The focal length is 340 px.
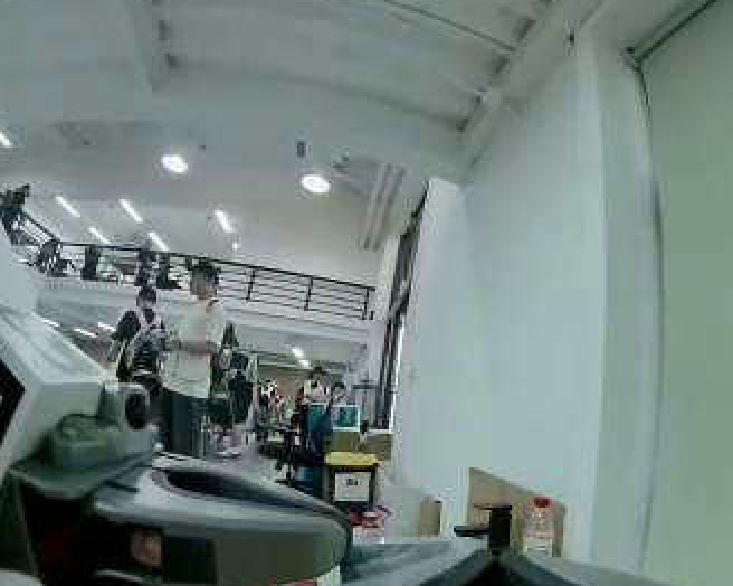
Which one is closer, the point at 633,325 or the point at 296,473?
the point at 633,325

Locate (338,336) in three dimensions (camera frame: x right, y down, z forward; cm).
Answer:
(-47.5, 70.9, 584.0)

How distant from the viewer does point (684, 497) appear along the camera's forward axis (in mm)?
382

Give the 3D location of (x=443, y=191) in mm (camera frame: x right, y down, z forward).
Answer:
(577, -832, 2735)

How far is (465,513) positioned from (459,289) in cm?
111.1

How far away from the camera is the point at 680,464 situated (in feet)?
1.391

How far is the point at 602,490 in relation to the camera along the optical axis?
486mm

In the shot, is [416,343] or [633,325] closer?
[633,325]

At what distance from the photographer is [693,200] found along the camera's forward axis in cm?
59.3

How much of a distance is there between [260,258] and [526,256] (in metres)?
5.578

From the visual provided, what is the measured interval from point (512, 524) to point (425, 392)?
1289mm

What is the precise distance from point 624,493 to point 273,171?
608.4 cm

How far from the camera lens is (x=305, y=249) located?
623.8 centimetres

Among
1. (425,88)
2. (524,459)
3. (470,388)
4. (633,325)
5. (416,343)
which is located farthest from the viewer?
(416,343)

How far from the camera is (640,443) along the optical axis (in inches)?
20.37

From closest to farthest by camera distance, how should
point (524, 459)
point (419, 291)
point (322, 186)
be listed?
point (524, 459), point (419, 291), point (322, 186)

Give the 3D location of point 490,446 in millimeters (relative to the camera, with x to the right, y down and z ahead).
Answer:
(401, 518, 1012)

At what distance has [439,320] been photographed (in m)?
2.004

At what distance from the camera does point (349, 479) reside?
2.120 meters

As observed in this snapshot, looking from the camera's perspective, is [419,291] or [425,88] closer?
[425,88]

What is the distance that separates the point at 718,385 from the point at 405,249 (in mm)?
5348

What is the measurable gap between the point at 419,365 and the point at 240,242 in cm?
480.7

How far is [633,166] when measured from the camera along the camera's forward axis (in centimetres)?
78.2
